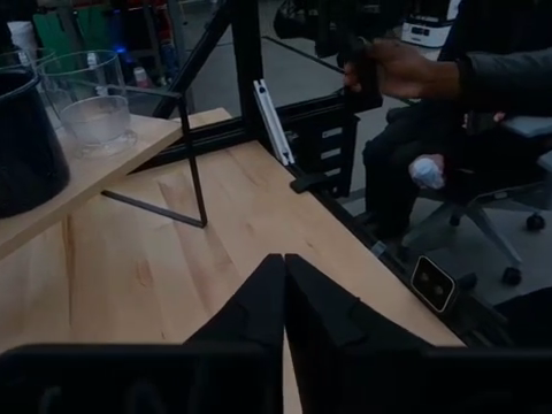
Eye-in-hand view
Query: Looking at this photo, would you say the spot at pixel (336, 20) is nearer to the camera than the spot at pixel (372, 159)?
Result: Yes.
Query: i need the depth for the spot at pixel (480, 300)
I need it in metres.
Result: 0.32 meters.
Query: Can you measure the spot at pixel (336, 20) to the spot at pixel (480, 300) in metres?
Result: 0.52 meters.
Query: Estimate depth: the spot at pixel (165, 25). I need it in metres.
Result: 3.09 meters.
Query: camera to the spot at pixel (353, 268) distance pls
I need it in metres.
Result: 0.42 meters.
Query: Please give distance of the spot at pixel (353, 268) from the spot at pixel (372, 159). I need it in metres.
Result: 0.99 meters.
